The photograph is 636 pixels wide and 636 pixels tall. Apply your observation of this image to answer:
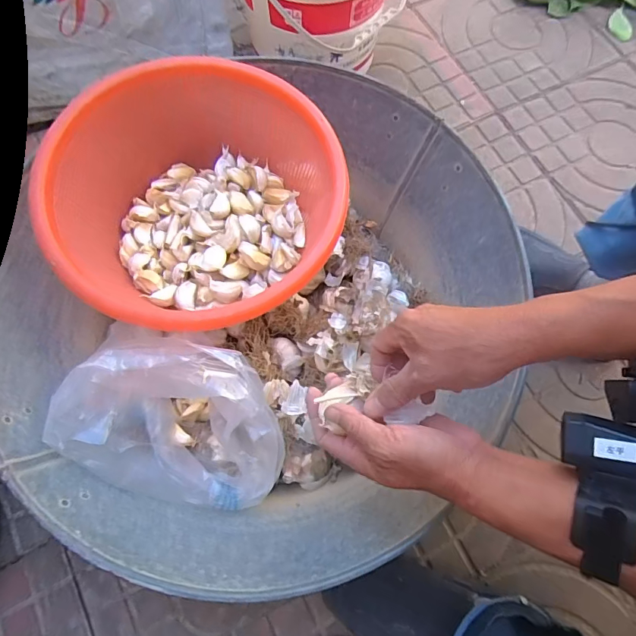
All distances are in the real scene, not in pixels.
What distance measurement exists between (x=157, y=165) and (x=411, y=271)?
1.292 feet

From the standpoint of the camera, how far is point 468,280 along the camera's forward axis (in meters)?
0.561

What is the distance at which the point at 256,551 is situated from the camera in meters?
0.442

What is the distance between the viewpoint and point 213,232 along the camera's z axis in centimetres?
58.0

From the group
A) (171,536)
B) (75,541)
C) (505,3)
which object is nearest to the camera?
(75,541)

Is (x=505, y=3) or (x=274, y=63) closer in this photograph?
(x=274, y=63)

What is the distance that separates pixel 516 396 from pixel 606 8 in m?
0.908

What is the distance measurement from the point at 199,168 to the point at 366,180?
24.6 cm

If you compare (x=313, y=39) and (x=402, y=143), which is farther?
(x=313, y=39)

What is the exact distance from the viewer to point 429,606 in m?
0.488

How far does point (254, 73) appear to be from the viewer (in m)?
0.528

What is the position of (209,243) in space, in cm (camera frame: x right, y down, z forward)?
(-14.4, -9.9, 57.9)

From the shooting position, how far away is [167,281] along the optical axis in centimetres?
58.1

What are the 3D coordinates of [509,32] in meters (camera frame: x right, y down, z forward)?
(0.374, -0.558, 0.857)

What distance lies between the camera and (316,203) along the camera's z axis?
0.645m

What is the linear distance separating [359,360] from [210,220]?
27.1 centimetres

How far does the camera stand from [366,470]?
0.354 meters

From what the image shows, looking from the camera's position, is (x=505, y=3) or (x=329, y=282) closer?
(x=329, y=282)

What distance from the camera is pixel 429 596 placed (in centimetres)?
49.1

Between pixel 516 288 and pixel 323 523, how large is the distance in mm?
331

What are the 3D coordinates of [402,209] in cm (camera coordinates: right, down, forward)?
(12.3, -15.8, 63.7)

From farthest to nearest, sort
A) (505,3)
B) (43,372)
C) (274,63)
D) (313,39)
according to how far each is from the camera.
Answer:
1. (505,3)
2. (313,39)
3. (274,63)
4. (43,372)

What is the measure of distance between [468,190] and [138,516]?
1.728 feet
